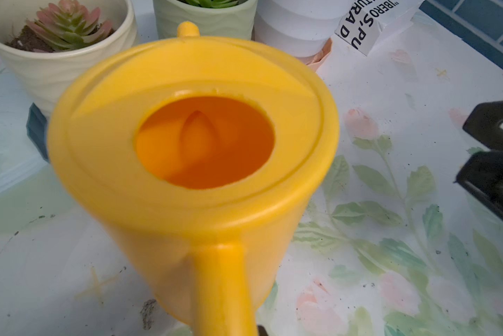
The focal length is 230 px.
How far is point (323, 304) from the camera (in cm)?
20.0
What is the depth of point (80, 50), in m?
0.151
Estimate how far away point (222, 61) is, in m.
0.085
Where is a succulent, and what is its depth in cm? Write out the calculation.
Pixel: (67, 25)
Edge pixels: (37, 35), (99, 13)
Apparent size = √((99 - 37)² + (35 - 13)²) = 66 px
Actual size ≈ 4.7 cm
Distance = focal length × actual size / apparent size = 230 × 4.7 / 66 = 16.4 cm
